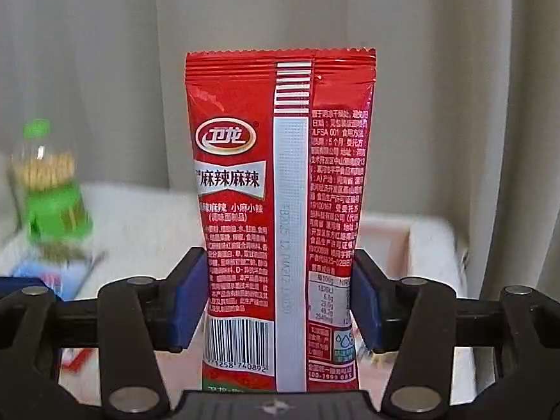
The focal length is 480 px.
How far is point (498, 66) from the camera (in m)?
0.453
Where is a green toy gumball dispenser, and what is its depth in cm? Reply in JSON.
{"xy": [43, 165], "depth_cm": 52.1}
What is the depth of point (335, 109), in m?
0.116
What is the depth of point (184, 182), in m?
0.674
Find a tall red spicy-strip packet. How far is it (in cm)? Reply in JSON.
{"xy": [277, 121], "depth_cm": 11.8}
